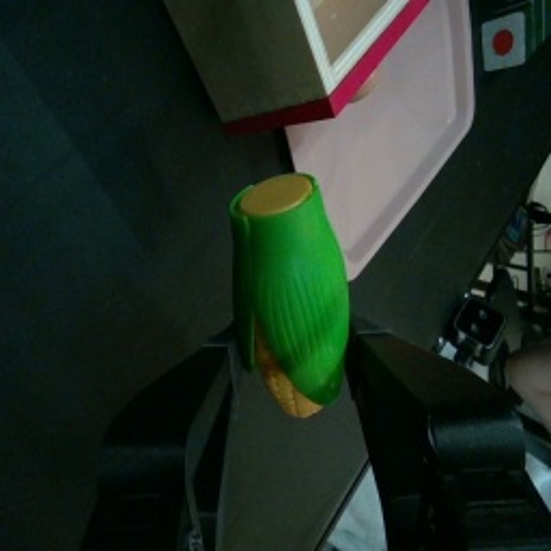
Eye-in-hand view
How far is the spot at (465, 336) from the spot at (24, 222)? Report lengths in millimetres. 411 millimetres
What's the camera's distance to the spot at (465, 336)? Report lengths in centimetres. 38.4 centimetres
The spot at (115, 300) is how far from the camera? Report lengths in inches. 6.1 inches
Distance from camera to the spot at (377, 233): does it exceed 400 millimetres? nope
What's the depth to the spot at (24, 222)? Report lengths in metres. 0.130 metres
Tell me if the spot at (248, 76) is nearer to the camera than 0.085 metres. nope
